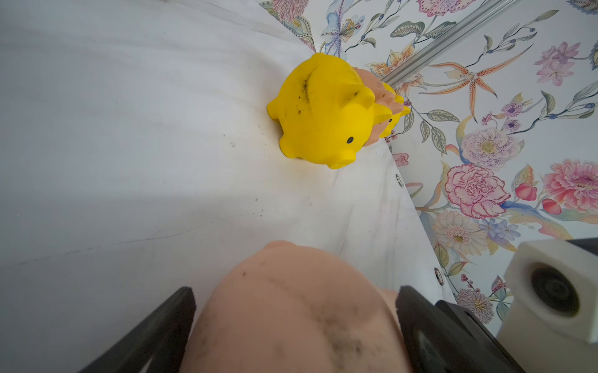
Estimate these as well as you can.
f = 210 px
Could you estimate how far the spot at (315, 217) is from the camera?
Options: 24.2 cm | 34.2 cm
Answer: 24.2 cm
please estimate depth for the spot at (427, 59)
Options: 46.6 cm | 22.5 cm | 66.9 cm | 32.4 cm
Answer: 66.9 cm
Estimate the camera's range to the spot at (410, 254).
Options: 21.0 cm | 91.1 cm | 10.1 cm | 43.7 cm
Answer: 43.7 cm
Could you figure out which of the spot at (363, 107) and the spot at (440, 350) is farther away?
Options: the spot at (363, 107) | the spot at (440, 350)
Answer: the spot at (363, 107)
